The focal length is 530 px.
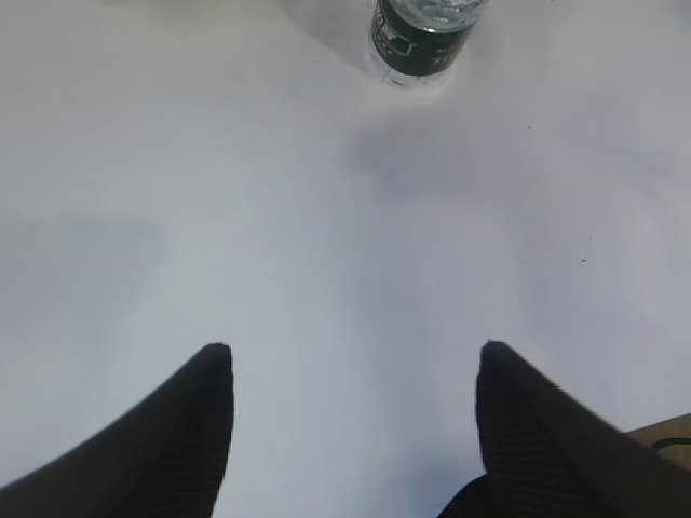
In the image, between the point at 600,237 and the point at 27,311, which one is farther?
the point at 600,237

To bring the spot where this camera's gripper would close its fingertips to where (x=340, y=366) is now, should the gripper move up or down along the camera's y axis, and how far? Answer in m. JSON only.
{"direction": "down", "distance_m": 0.049}

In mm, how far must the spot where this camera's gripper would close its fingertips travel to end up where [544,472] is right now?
47

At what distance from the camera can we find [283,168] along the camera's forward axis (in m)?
0.356

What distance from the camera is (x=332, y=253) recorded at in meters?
0.353

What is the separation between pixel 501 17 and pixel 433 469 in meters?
0.316

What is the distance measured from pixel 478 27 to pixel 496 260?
168mm

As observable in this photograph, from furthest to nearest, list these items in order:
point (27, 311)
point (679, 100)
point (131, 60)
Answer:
point (679, 100), point (131, 60), point (27, 311)

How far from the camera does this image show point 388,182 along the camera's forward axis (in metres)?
0.363

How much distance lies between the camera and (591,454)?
75 millimetres

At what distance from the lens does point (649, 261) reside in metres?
0.374

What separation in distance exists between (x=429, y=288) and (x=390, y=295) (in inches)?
1.06

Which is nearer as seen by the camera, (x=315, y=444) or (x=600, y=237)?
(x=315, y=444)

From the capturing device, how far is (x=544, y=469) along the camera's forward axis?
0.084m

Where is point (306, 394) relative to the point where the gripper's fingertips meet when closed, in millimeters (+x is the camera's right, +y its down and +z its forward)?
(-28, 66, 219)

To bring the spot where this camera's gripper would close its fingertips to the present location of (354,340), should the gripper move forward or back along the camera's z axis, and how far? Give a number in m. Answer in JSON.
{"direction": "forward", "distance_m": 0.227}

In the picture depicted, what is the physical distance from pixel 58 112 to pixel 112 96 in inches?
1.38

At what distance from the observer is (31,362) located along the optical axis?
0.327 m

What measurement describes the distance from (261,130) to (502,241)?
0.181 meters

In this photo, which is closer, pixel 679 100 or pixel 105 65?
pixel 105 65

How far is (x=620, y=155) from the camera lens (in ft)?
1.252

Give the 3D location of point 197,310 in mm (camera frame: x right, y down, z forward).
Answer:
(-95, 44, 340)

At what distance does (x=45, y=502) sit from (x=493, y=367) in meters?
0.078

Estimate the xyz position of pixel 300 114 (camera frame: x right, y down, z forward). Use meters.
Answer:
(-0.031, -0.087, 0.362)

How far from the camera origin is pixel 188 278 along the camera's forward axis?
0.342 metres

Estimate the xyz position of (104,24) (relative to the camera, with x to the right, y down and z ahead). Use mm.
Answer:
(-161, -145, 357)

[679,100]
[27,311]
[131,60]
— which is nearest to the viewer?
[27,311]
